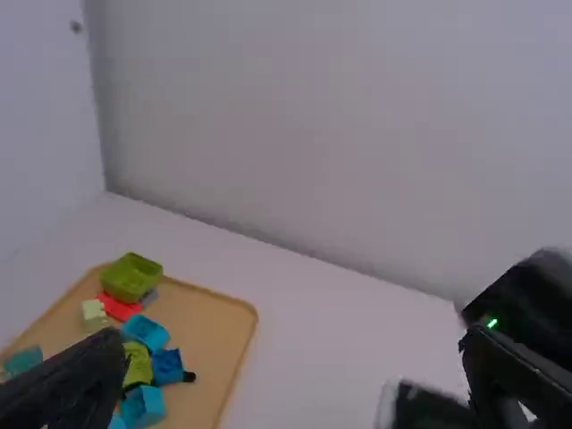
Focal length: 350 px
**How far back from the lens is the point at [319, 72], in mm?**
525

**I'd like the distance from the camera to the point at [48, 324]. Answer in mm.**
447

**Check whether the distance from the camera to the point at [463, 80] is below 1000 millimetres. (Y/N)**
Y

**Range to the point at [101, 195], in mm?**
702

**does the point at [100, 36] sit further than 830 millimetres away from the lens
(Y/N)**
N

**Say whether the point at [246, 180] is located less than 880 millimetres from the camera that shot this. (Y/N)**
Y

